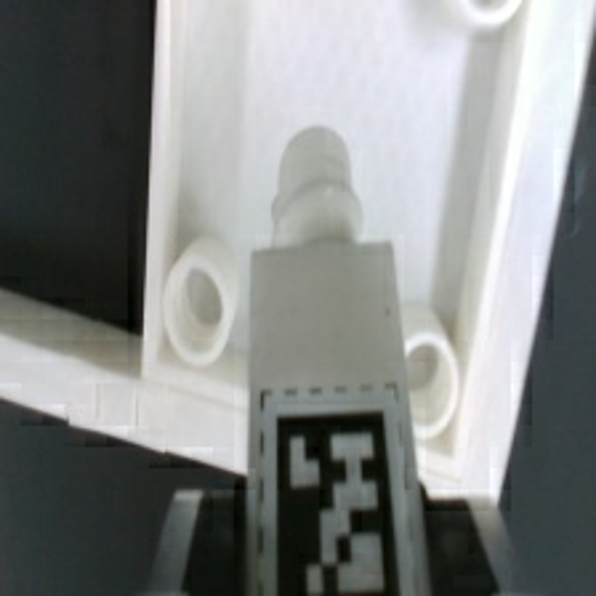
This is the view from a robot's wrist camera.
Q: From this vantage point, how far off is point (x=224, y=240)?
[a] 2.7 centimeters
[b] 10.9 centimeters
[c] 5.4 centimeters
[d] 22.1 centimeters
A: [d] 22.1 centimeters
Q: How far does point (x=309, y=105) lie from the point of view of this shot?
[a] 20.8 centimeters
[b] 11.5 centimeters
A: [a] 20.8 centimeters
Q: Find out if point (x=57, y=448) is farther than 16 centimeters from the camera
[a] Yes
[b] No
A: [a] Yes
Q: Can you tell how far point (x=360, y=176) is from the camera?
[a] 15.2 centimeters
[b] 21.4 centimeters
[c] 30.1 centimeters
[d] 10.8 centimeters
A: [b] 21.4 centimeters
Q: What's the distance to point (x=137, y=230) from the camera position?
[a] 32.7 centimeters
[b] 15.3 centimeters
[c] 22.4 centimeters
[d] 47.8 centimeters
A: [c] 22.4 centimeters
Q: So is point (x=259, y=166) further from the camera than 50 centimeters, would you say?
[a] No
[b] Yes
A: [a] No
